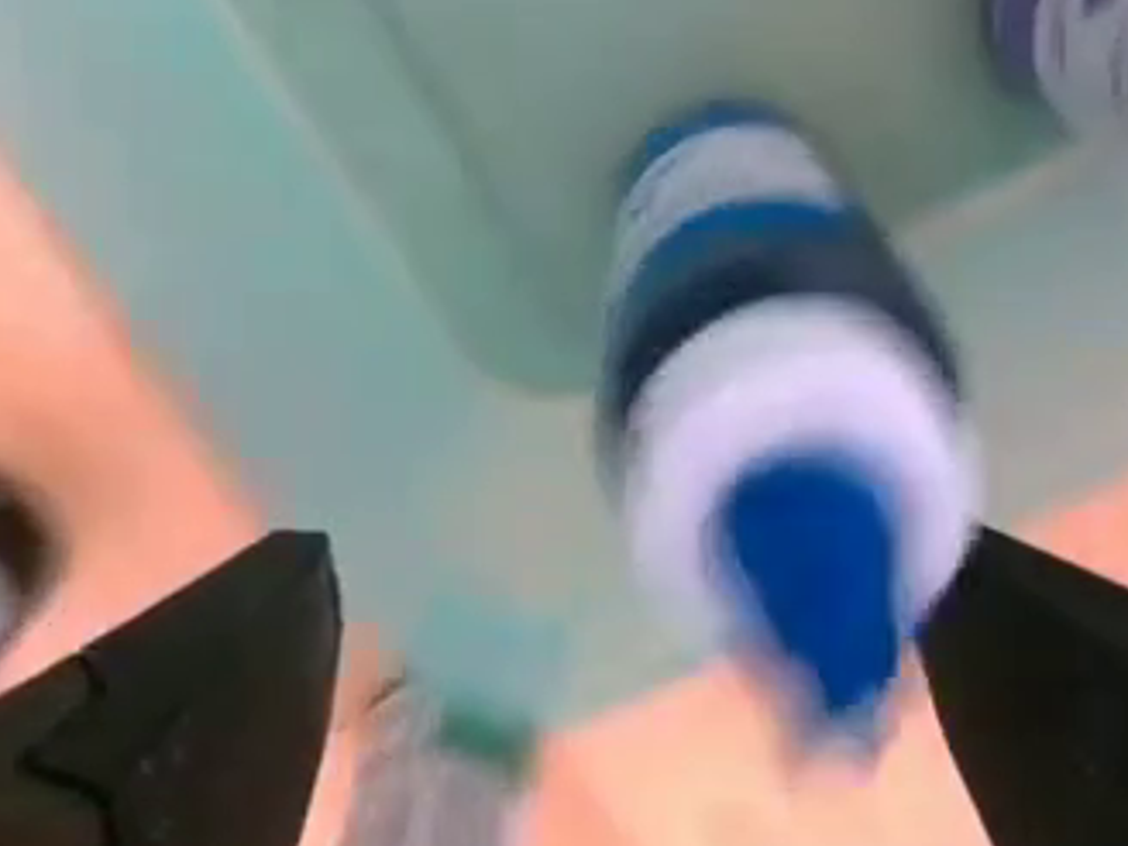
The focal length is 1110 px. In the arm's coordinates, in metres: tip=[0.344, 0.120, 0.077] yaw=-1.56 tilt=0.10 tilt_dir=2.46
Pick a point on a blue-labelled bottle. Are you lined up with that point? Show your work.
Blue-labelled bottle: pixel (785, 445)
Going straight down, the gripper lands at: (620, 273)
Gap right in the picture: about 0.010 m
Gap up in the picture: about 0.021 m (measured parallel to the ground, though from here the point appears below the landing spot)
Picture right, in the arm's axes = (cos(yaw), sin(yaw)) = (cos(-1.56), sin(-1.56)) = (0.011, -1.000)
Picture up, in the arm's axes = (-sin(yaw), cos(yaw)) = (1.000, 0.011)
Move = gap right * picture right + gap up * picture up = 0.010 * (0.011, -1.000) + 0.021 * (1.000, 0.011) = (0.021, -0.010) m
Goal = tip + move = (0.344, 0.120) + (0.021, -0.010) = (0.365, 0.110) m
Distance to move = sqrt(0.021^2 + (-0.010)^2) = 0.023 m
Lined up (within 0.02 m)? 0.023 >= 0.02, so no
